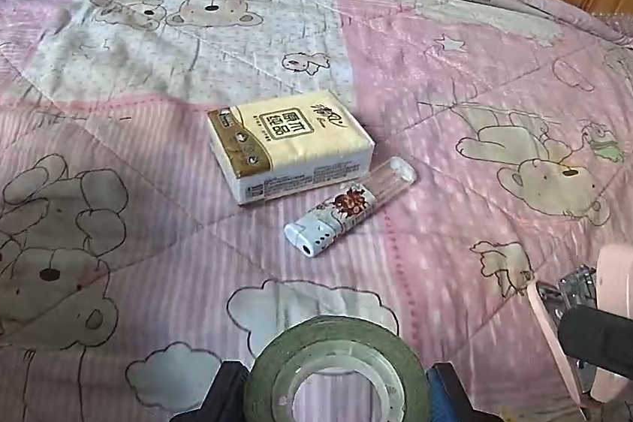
1. What would a ruler say the box at x=280, y=146 is, lengthwise? Roughly is fine. Tell me briefly.
About 0.08 m, I think.
2. Say the depth of the box at x=280, y=146. Roughly is fine. Answer in a sentence.
The box at x=280, y=146 sits about 0.22 m away.
3. Distance of the box at x=280, y=146 relative to the tape at x=359, y=346? Roughly is fine. Tell me briefly.
Looks like 0.13 m.
